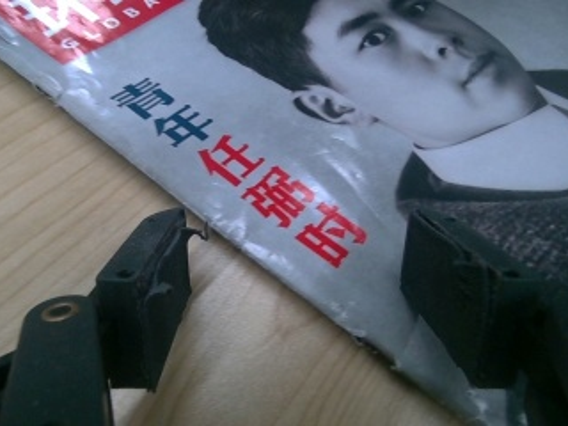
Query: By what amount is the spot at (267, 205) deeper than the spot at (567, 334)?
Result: around 0.059 metres
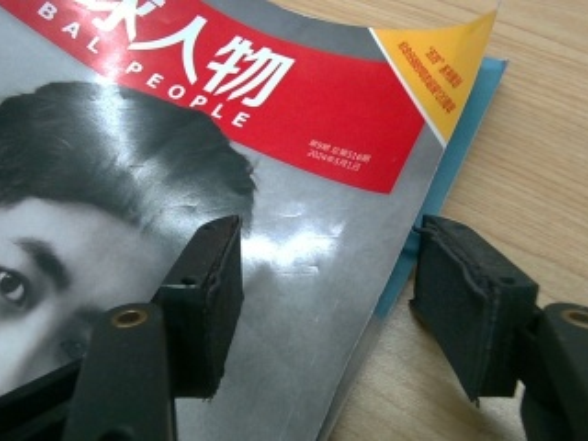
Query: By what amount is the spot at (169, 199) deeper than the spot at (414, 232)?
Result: around 0.026 metres
